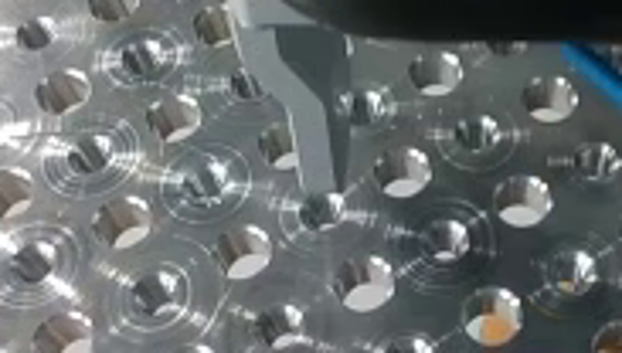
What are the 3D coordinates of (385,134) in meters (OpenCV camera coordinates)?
(0.012, -0.007, 0.172)

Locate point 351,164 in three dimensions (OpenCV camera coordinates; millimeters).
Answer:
(7, -2, 170)

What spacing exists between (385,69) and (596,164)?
0.131 ft

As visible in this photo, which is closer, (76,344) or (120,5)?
(76,344)

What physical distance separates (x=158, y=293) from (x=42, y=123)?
0.039 metres

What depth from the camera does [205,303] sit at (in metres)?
0.162

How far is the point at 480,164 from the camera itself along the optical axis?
0.548 feet

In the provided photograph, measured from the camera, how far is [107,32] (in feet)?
0.622

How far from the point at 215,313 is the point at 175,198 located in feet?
0.071

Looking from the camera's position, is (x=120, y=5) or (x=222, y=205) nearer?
(x=222, y=205)

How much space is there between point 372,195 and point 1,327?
5.9 cm

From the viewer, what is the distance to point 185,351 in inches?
6.27

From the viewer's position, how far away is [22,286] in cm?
16.8

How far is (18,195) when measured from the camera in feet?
0.578

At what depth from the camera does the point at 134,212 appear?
0.172 metres

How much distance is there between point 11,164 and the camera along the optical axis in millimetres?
179

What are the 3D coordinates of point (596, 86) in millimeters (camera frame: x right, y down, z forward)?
(48, -15, 171)

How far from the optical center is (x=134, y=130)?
0.179 meters
